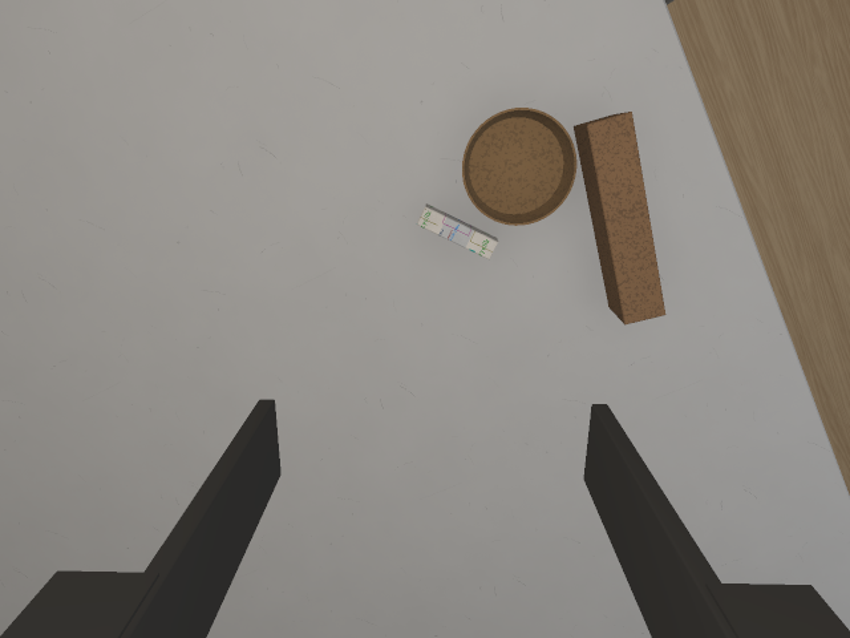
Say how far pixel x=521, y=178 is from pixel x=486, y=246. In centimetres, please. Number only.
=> 6.2
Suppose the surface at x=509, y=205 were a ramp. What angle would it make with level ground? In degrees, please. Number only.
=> 0
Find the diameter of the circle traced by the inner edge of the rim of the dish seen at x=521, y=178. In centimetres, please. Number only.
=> 8.4
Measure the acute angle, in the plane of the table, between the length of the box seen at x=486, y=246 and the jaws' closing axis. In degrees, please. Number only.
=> 25
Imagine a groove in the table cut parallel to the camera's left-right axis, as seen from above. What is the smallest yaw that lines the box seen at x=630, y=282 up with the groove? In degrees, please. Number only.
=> 74
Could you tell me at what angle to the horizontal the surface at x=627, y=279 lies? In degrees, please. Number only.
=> 0
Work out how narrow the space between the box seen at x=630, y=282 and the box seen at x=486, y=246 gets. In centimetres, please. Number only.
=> 7.9
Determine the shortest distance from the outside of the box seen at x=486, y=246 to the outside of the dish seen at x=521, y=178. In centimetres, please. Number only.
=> 1.4
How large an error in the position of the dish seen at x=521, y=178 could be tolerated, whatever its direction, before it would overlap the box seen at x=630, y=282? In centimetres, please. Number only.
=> 0.7
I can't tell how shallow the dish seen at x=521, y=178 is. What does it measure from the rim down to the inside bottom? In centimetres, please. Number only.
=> 2.3
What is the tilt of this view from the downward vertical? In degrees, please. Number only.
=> 18
